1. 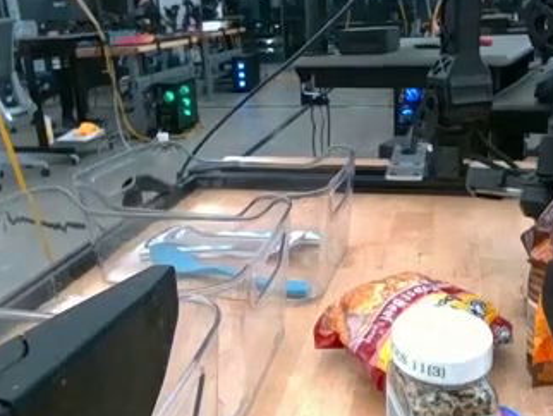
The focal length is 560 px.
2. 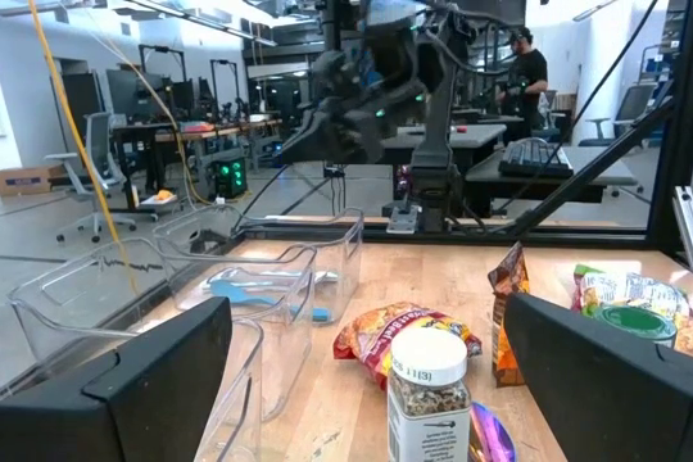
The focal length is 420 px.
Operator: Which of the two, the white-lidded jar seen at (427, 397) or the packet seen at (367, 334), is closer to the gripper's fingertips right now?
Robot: The white-lidded jar
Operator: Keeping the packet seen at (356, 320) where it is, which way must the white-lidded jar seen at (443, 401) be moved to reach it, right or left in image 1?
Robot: Left
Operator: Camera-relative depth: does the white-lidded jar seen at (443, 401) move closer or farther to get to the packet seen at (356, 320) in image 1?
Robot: Farther
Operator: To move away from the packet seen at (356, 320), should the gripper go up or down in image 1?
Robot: Up
